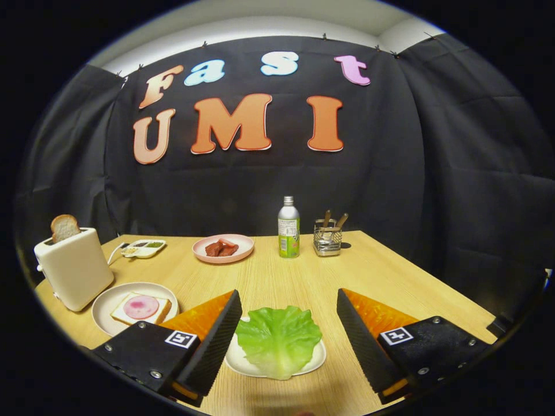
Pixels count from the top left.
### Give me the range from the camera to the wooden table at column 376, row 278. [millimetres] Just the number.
392

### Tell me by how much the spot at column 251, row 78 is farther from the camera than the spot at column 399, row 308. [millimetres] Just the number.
438

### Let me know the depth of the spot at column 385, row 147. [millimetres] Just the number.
716

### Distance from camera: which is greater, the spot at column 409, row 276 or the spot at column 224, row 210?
spot at column 224, row 210

